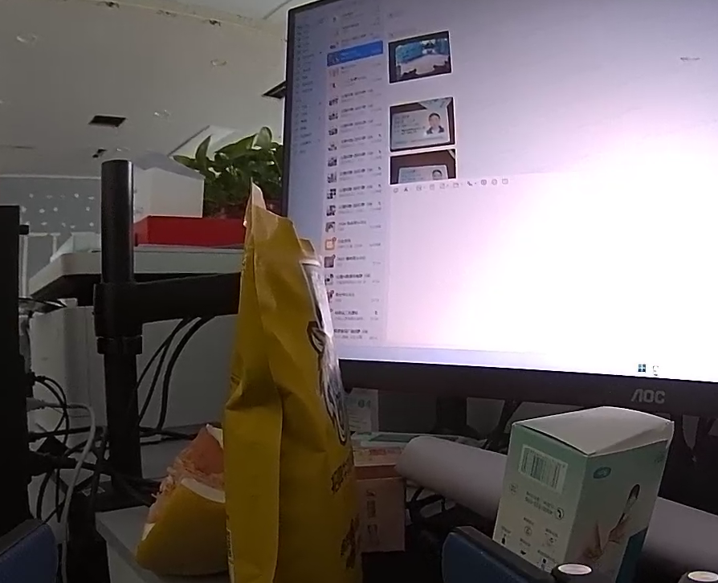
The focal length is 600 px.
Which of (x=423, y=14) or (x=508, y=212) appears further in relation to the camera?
(x=423, y=14)

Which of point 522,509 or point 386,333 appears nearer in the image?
point 522,509

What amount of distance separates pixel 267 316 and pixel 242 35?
3399mm

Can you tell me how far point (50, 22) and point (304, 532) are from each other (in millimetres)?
3291

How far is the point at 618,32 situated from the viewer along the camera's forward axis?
387 mm

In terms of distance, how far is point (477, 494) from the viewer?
1.099 ft

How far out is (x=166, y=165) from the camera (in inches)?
38.27

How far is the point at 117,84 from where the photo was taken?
357.4 cm

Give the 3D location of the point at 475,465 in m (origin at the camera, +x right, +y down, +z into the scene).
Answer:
(0.072, 0.101, 0.346)

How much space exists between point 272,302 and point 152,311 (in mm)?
306

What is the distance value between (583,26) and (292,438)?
0.364 metres

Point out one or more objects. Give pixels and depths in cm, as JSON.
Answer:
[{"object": "monitor", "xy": [618, 177], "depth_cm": 37.9}, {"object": "upright yellow pouch", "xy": [287, 434], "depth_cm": 25.7}]

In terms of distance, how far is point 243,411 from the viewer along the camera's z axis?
0.846 feet

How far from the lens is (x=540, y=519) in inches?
9.17

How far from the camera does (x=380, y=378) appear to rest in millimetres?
447

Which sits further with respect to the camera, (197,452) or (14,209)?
(14,209)

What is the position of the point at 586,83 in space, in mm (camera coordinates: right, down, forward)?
(167, -153, 396)

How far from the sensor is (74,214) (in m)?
4.565
